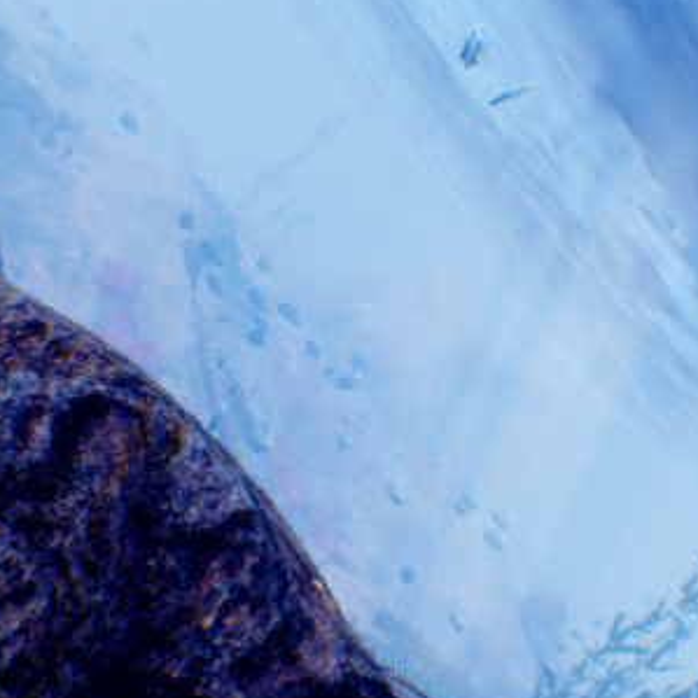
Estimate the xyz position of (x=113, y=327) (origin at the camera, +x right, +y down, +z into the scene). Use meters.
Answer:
(-5.49, -0.48, 18.53)

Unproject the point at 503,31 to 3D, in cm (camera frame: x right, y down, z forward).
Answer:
(408, -822, 1915)

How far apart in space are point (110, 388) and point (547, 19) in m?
16.5

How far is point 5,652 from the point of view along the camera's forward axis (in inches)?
78.9

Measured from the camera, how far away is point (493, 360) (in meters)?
39.5

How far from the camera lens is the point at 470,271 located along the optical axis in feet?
242

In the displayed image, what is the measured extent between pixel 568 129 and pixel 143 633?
1996 centimetres

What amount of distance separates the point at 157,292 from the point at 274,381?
6.46 metres

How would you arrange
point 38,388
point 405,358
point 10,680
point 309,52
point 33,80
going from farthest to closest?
point 309,52
point 405,358
point 33,80
point 38,388
point 10,680

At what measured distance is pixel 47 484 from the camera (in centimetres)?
218

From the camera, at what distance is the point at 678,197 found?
54.3 ft

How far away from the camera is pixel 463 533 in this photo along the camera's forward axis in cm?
3507

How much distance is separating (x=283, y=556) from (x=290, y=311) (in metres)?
17.3

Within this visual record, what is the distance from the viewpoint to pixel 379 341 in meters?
35.4

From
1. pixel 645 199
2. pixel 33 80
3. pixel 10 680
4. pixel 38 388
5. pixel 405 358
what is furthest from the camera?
pixel 405 358

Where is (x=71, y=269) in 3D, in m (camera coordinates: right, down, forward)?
(-6.64, -1.92, 19.09)

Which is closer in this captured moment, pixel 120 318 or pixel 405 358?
pixel 120 318

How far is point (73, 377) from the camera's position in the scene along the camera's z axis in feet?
8.22

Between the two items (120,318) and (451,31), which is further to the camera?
(451,31)

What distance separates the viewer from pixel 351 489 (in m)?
25.6

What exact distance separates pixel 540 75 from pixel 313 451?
50.4 feet

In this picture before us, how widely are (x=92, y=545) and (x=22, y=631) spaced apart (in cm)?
29
